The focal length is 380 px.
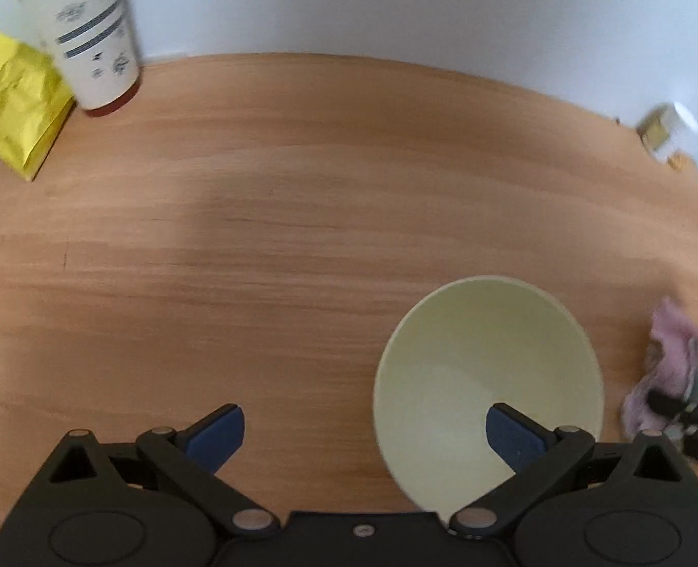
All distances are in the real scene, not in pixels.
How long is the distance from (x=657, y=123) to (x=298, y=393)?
0.45 m

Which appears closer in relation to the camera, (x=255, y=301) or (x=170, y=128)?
(x=255, y=301)

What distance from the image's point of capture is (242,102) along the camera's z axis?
28.1 cm

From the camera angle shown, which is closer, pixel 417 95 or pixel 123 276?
pixel 123 276

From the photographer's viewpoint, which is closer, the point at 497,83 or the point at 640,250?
the point at 640,250

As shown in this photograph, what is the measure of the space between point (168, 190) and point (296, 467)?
0.663 feet

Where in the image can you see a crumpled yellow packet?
[5,101]

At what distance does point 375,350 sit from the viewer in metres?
0.22

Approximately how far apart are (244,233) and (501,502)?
21.7 centimetres

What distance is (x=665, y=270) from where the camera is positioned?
0.862 feet

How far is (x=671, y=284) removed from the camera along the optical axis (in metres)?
0.26

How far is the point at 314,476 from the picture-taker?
19.1cm

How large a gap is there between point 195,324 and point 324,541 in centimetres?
18.7

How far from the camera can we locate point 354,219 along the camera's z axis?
24.9cm

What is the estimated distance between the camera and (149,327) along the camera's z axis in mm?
213

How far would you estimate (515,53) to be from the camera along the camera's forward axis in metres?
0.28

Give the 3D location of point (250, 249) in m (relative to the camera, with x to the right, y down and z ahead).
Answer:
(-0.062, -0.022, 0.236)

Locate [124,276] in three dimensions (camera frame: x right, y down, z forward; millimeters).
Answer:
(-149, -8, 223)
